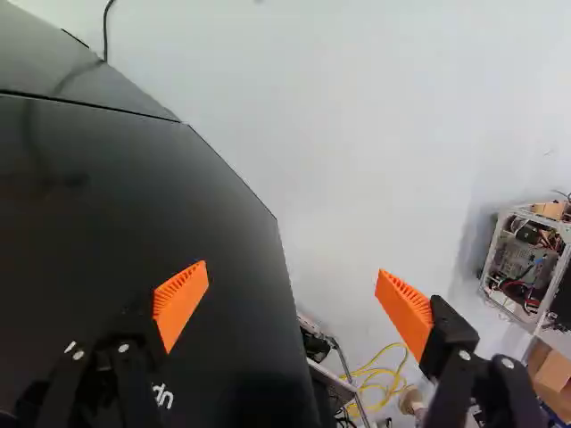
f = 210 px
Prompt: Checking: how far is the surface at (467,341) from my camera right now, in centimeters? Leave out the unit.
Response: 11.2

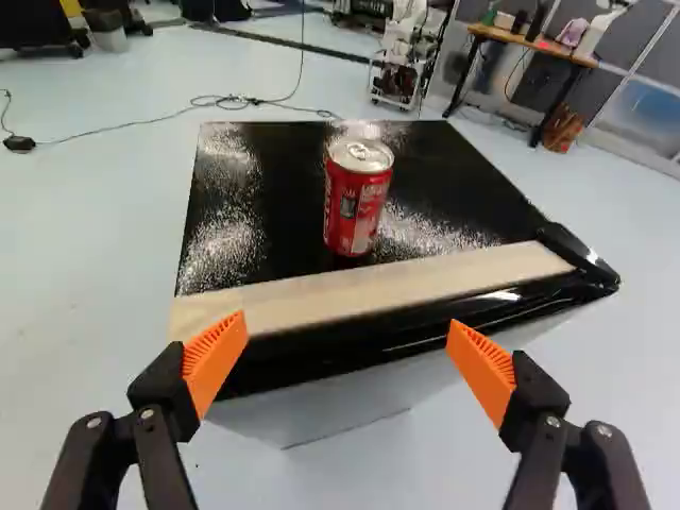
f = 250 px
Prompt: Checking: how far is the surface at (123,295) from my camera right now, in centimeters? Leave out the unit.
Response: 103.5

